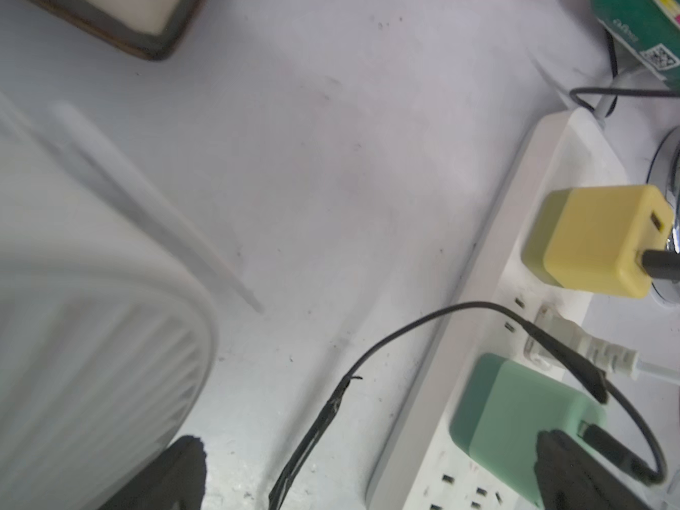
### Looking at this photo, what's the depth of the spot at (x=250, y=257)?
13.6 centimeters.

### What is the distance between the camera and the spot at (x=368, y=71)?
14.9 centimeters.

### Is the spot at (x=311, y=362) nearer to the point the photo was taken from than the spot at (x=88, y=160)? True or false?
False.

